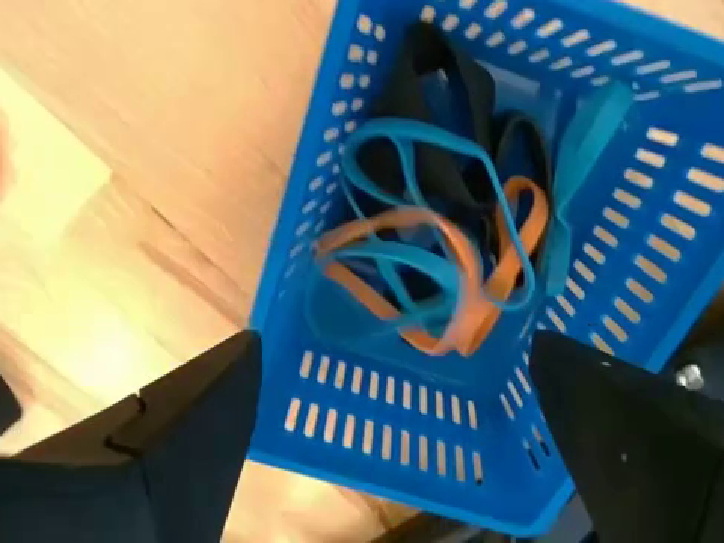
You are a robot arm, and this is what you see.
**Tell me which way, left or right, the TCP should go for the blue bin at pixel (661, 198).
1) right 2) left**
1)

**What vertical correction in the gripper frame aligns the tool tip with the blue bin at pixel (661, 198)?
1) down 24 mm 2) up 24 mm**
2)

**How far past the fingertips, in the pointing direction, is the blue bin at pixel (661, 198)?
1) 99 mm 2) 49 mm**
2)

